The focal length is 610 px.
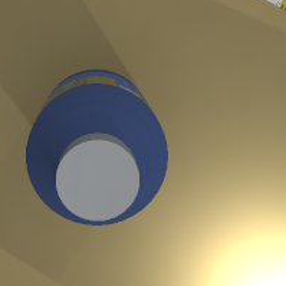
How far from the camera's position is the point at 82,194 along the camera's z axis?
220mm

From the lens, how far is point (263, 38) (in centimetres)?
33.4

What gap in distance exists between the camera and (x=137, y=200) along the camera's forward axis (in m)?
0.249

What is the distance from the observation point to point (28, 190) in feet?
1.116

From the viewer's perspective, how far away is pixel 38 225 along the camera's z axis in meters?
0.345

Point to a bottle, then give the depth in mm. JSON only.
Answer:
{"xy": [96, 150], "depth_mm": 217}
